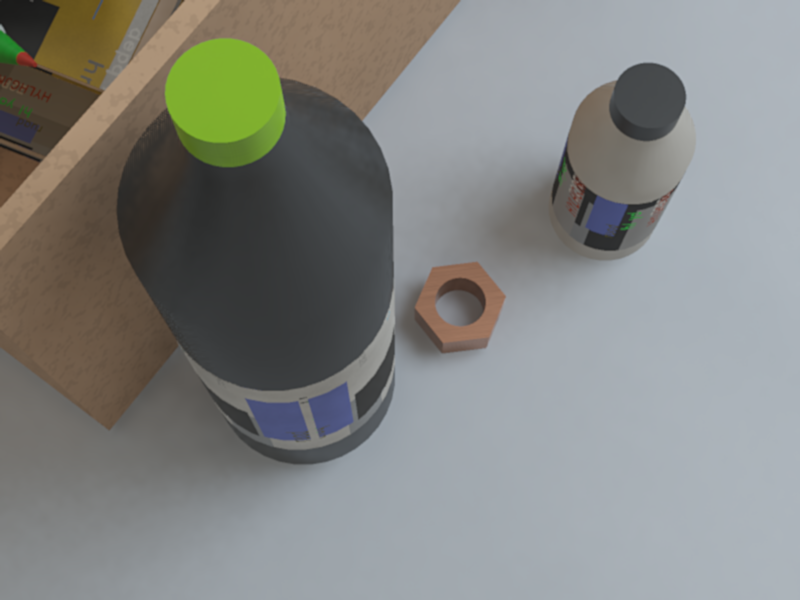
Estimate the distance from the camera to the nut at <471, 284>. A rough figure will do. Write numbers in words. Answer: sixty-three centimetres
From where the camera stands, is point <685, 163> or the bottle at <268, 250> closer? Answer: the bottle at <268, 250>
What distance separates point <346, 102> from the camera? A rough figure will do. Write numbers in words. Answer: sixty-three centimetres
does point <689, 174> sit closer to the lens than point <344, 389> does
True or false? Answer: false
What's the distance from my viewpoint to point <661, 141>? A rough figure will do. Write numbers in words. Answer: fifty-five centimetres
